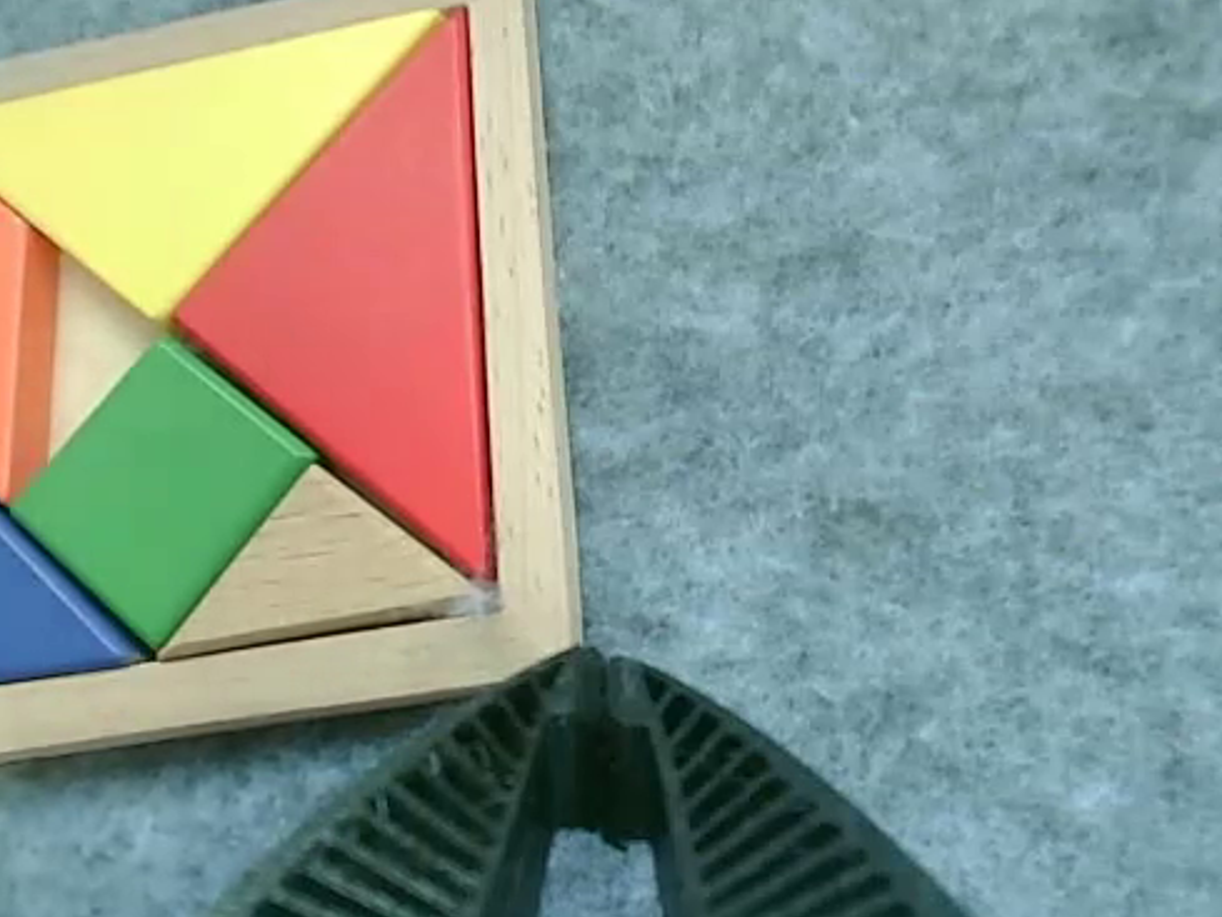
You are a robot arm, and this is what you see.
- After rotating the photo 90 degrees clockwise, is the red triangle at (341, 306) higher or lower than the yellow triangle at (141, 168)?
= lower
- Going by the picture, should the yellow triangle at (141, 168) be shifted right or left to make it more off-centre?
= left
